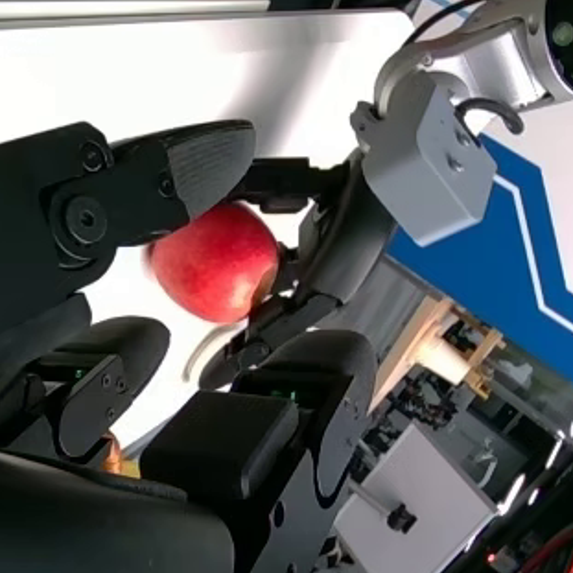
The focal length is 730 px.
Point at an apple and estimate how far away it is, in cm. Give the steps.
Position in the image: (216, 266)
Edge pixels: (176, 303), (261, 218)
Apparent size = sqrt((261 - 176)^2 + (303 - 218)^2) = 120 px
True size ≈ 7.4 cm
Distance from the camera = focal length * true size / apparent size = 730 * 7.4 / 120 = 45.0 cm
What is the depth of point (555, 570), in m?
3.248
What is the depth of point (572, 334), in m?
1.021
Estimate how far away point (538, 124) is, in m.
0.908
